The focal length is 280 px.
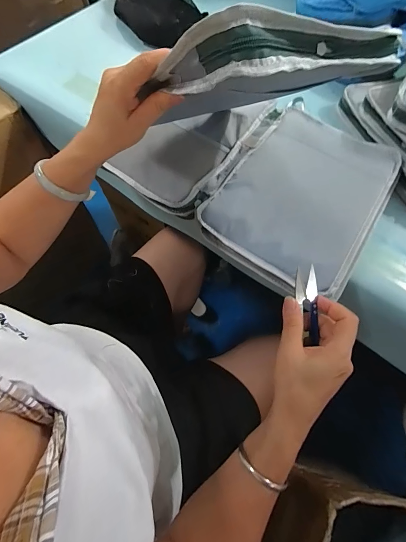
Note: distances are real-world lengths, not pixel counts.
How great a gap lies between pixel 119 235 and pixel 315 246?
0.791 metres

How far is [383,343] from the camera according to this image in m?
0.415

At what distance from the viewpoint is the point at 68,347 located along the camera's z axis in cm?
29.2

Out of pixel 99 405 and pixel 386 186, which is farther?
pixel 386 186

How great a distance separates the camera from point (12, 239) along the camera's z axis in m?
0.366

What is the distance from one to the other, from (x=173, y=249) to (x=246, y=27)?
50.7 cm

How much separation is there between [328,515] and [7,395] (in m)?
0.353

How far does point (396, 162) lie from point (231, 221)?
296 millimetres

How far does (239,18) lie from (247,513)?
16.22 inches

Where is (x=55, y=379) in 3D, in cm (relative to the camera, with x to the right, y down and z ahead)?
(-13.3, 9.6, 27.0)

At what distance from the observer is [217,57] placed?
0.642 ft

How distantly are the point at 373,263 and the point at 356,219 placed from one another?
0.071 m

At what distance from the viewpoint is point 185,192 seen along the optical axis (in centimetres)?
43.4

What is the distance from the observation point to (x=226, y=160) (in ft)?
1.515

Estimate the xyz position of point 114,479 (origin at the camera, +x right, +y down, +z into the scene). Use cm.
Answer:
(-6.9, 16.1, 23.9)

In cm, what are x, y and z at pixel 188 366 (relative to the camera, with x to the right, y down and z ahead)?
(-2.7, 18.5, 58.1)

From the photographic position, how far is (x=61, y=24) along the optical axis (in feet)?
2.136

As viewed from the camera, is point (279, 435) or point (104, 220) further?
point (104, 220)

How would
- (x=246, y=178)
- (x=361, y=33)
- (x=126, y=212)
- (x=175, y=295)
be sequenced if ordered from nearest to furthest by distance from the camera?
(x=361, y=33), (x=246, y=178), (x=175, y=295), (x=126, y=212)

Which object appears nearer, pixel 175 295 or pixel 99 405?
pixel 99 405

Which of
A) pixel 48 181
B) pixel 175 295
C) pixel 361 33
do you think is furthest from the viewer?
pixel 175 295

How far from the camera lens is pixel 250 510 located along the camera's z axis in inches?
11.31

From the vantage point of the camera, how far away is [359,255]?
41.6 centimetres
